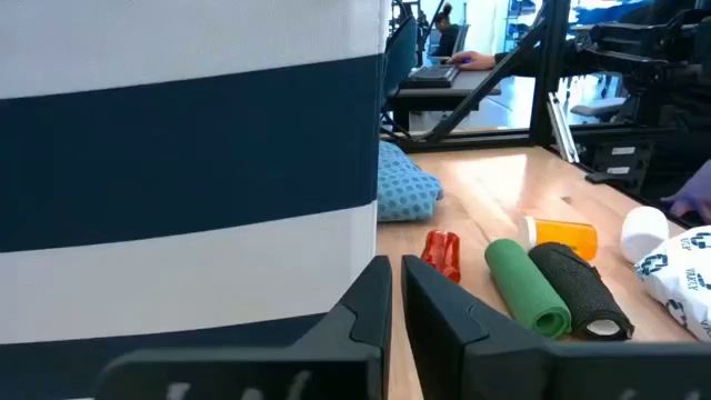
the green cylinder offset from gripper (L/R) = 13 centimetres right
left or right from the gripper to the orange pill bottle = right
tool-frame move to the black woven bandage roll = 18 centimetres right, 13 centimetres down, 14 centimetres forward
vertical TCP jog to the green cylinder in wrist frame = 11 centimetres down
